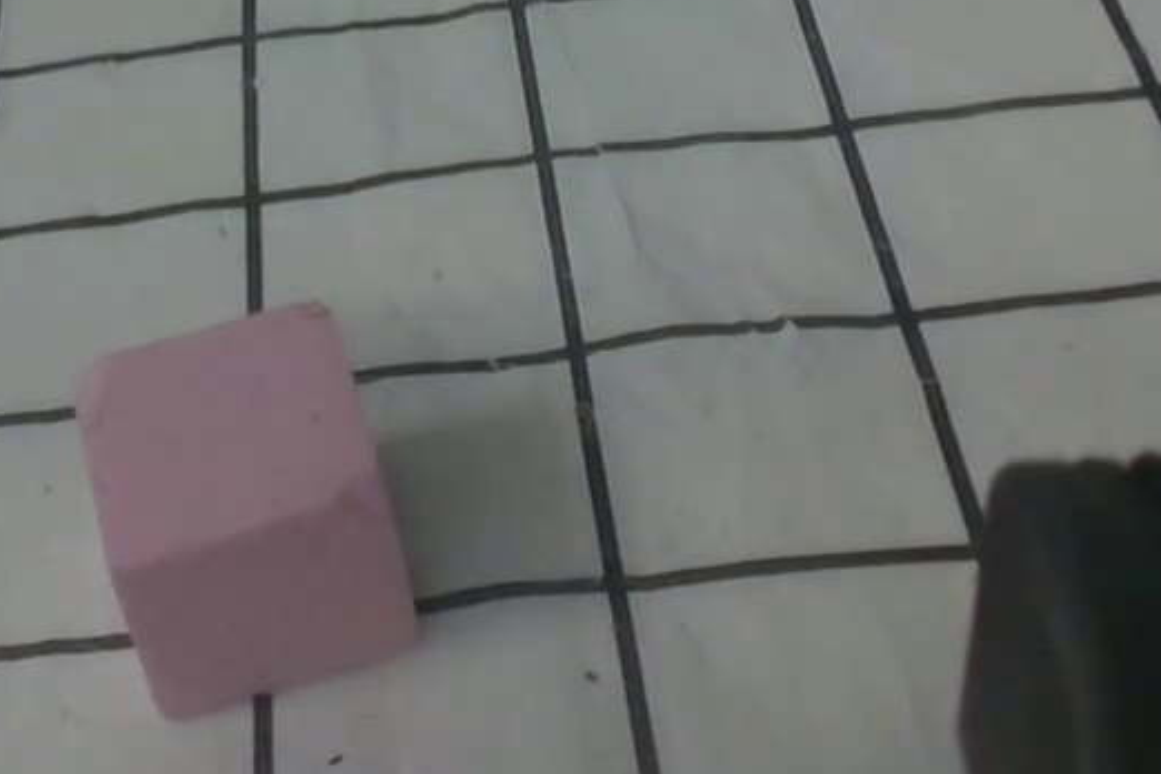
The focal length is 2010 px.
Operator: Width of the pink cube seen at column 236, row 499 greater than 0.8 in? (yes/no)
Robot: Yes.
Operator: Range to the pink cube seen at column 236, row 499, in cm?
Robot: 24 cm.
